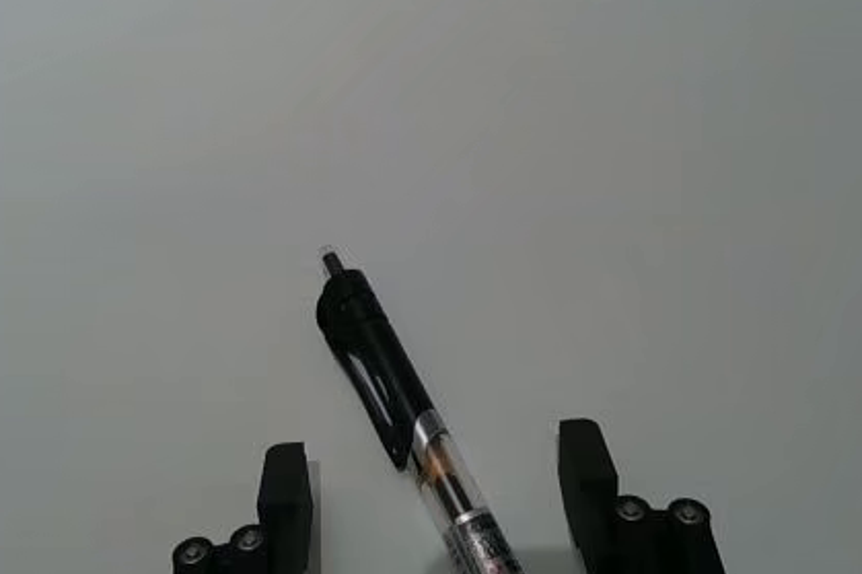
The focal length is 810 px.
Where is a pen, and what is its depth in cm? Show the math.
Position in the image: (350, 319)
Endpoints: (395, 465), (449, 435)
Size in the image = √((449 - 395)² + (465 - 435)²) = 62 px
Real size ≈ 1.4 cm
Distance = focal length × real size / size in the image = 810 × 1.4 / 62 = 18.3 cm
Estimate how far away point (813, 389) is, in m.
0.17
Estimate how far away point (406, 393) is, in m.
0.18
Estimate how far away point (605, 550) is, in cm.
15.0
